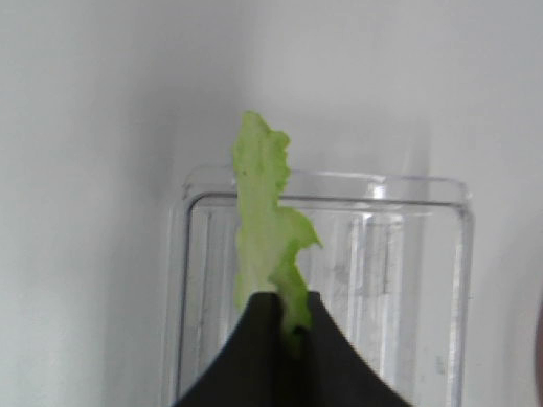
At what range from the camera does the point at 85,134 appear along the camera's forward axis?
9.32 inches

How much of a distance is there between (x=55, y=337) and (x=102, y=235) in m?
0.049

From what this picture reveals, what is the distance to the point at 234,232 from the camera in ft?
0.850

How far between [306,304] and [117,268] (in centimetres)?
15.7

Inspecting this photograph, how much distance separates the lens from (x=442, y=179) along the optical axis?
11.45 inches

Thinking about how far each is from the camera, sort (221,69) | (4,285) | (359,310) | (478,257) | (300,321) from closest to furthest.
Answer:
(300,321) → (4,285) → (221,69) → (359,310) → (478,257)

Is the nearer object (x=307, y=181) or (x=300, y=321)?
(x=300, y=321)

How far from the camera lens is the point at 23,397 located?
0.773 ft

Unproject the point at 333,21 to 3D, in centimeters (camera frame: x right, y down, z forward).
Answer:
(3.2, -9.5, 26.7)

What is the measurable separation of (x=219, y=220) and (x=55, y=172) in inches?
3.04

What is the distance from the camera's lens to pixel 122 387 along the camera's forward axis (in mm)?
247

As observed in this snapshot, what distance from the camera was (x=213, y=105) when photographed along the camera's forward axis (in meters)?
0.253

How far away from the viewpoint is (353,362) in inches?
3.40

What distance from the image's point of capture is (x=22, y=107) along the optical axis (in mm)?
229

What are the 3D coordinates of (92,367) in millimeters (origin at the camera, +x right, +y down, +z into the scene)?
(-82, 76, 243)

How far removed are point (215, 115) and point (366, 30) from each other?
9.4cm

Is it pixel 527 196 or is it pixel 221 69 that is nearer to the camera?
pixel 221 69
